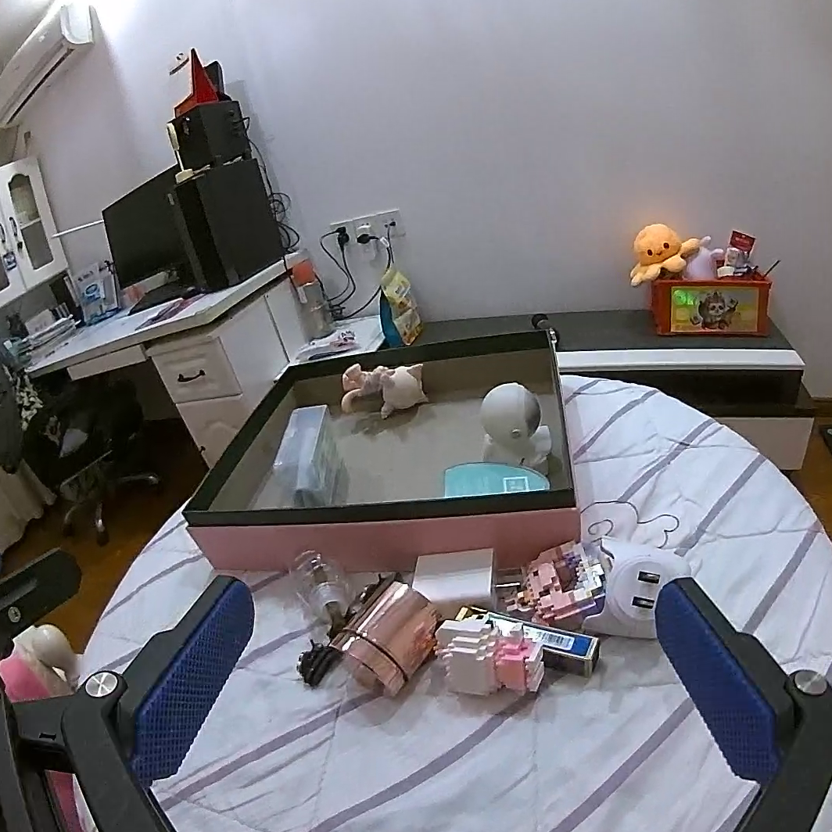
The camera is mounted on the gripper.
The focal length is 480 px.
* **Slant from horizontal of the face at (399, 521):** 81°
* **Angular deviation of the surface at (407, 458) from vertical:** 89°
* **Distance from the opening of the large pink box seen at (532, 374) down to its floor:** 0.05 metres
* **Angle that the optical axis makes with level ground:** 30°
